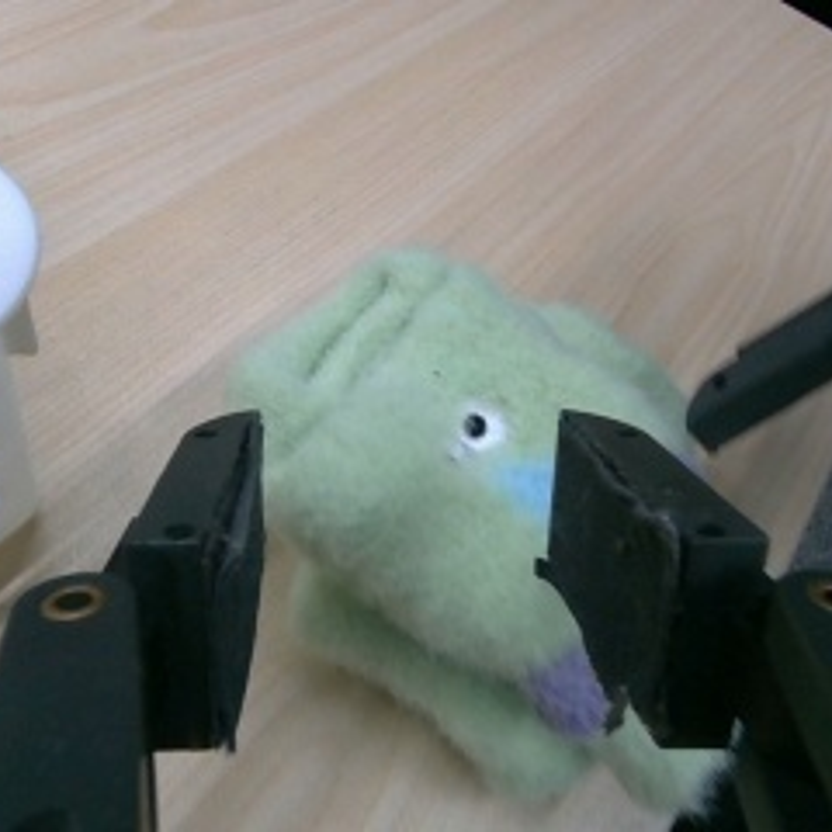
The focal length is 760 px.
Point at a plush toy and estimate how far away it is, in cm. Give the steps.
Pixel: (407, 386)
Edge pixels: (442, 259), (498, 783)
Size in pixels = √((498 - 442)² + (783 - 259)²) = 527 px
Real size ≈ 10.3 cm
Depth = focal length · real size / size in pixels = 760 · 10.3 / 527 = 14.9 cm
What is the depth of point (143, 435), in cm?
17.3
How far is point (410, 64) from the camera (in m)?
0.28
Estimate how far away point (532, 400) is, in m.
0.14
